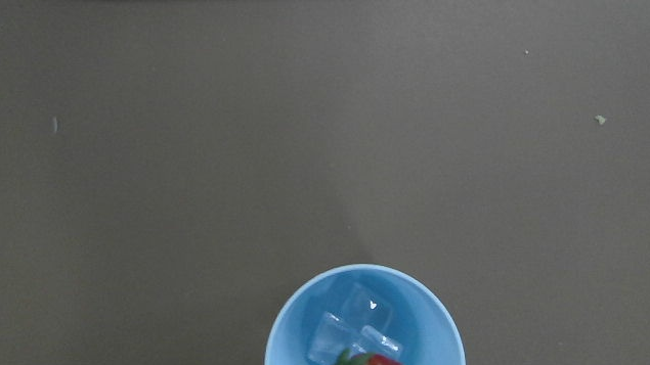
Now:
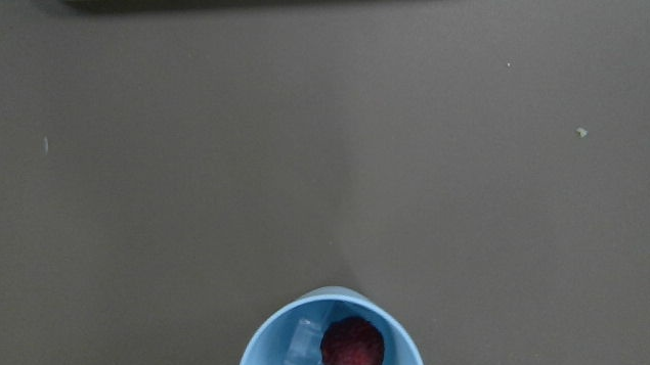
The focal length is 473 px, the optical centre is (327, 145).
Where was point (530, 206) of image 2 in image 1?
[549, 193]
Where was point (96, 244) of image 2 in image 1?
[104, 228]
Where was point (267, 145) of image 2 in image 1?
[283, 129]
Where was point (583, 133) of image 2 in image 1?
[602, 120]
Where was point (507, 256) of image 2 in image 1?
[526, 243]
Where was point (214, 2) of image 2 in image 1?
out of view
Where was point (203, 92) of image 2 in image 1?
[218, 74]
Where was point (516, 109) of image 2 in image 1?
[534, 97]
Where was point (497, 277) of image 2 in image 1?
[517, 265]
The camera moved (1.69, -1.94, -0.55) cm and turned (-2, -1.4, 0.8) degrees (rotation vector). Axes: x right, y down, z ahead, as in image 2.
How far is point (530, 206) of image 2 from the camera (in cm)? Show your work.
Match in image 1: (549, 193)
Lens distortion: small
With the camera's turn undone = (549, 193) rotated by (2, 1.4, -0.8) degrees = (563, 174)
Parallax in x = 563 - 530 = 33 px
Pixels from centre = 563 - 327 = 236 px
Depth = (focal length * move right - pixels from centre * move ahead) / parallax = (473 * 1.69 - 236 * (-0.55)) / 33 = (799.37 - (-129.8)) / 33 = 929.17 / 33 = 28.2 cm
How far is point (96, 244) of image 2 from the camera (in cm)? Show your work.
Match in image 1: (104, 228)
Lens distortion: small
With the camera's turn undone = (104, 228) rotated by (2, 1.4, -0.8) degrees = (120, 213)
Parallax in y = 213 - 244 = -31 px
Pixels from centre = 213 - 145 = 68 px
Depth = (focal length * move down - pixels from centre * move ahead) / parallax = (473 * (-1.94) - 68 * (-0.55)) / (-31) = (-917.62 - (-37.4)) / (-31) = -880.22 / (-31) = 28.4 cm
